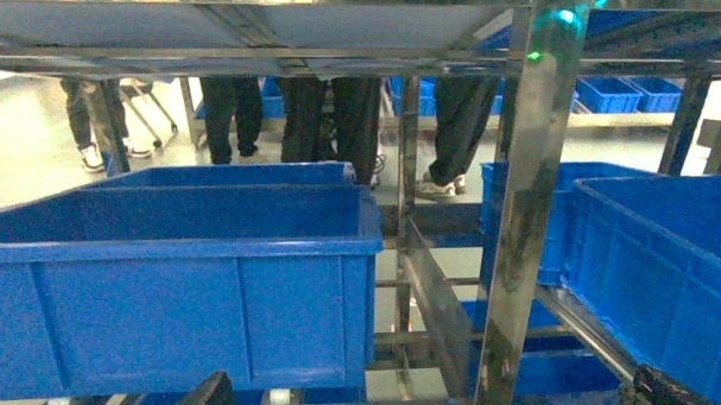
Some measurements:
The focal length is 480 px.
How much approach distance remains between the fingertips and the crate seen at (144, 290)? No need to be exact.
roughly 31 cm

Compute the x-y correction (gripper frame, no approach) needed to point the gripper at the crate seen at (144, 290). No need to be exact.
left 24 cm, down 18 cm

